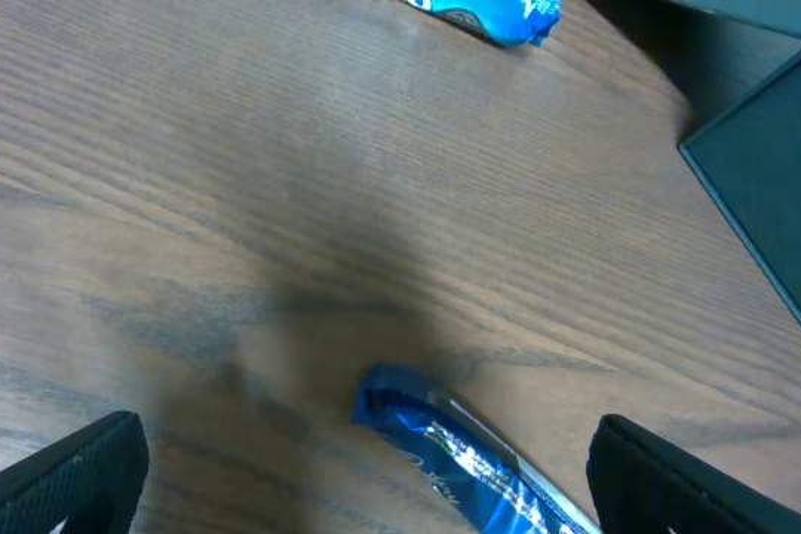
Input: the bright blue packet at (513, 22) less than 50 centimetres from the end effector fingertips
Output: yes
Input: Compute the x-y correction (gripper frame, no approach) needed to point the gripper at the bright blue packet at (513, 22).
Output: 8.6 centimetres to the right, 7.8 centimetres up
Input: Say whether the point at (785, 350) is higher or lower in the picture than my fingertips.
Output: higher
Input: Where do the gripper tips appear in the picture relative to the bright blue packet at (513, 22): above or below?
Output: below
